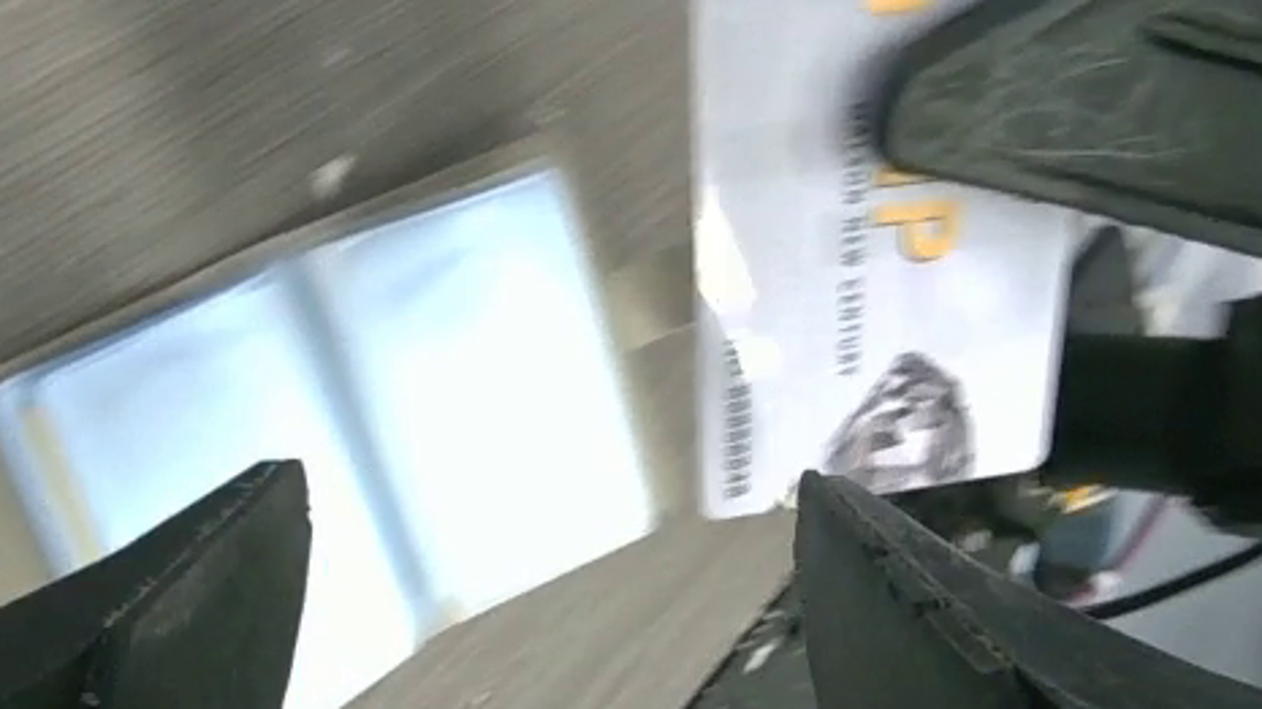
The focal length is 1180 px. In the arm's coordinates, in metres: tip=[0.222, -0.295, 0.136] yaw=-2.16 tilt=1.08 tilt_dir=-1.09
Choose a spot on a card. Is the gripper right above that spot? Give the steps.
Card: at (875, 273)
Spot straight below the gripper: (177, 443)
Gap right in the picture ~ 0.040 m
Gap up in the picture ~ 0.029 m
Picture right, in the arm's axes = (cos(yaw), sin(yaw)) = (cos(-2.16), sin(-2.16)) = (-0.556, -0.831)
Picture up, in the arm's axes = (-sin(yaw), cos(yaw)) = (0.831, -0.556)
Move = gap right * picture right + gap up * picture up = 0.040 * (-0.556, -0.831) + 0.029 * (0.831, -0.556) = (0.002, -0.049) m
Goal = tip + move = (0.222, -0.295) + (0.002, -0.049) = (0.224, -0.344) m
Length of the move = sqrt(0.002**2 + (-0.049)**2) = 0.049 m
Lined up (within 0.02 m)? 0.049 >= 0.02, so no
